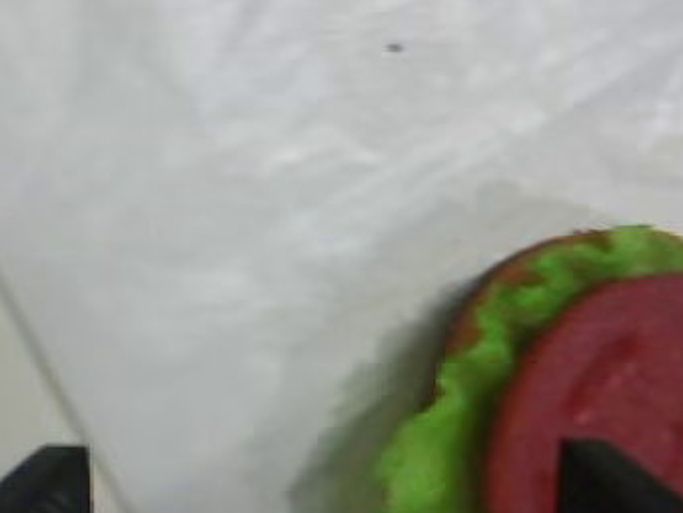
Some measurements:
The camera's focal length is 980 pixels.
<question>Depth check: which is nearer the camera, the spot at pixel 22,502 or the spot at pixel 284,152?</question>
<answer>The spot at pixel 22,502, by the look of it.</answer>
<question>the spot at pixel 662,224 or the spot at pixel 344,86 nearer to camera</question>
<answer>The spot at pixel 344,86 is closer to the camera.</answer>
<question>Checking: how far is the spot at pixel 116,490 from my camera right now? I need it in mm.</question>
<answer>Around 194 millimetres.</answer>
<question>Find the depth of the spot at pixel 480,276. I need it in mm.</question>
<answer>The spot at pixel 480,276 sits about 220 millimetres away.</answer>
<question>Estimate depth: the spot at pixel 566,58. I need it in mm.</question>
<answer>I'd say 223 millimetres.</answer>
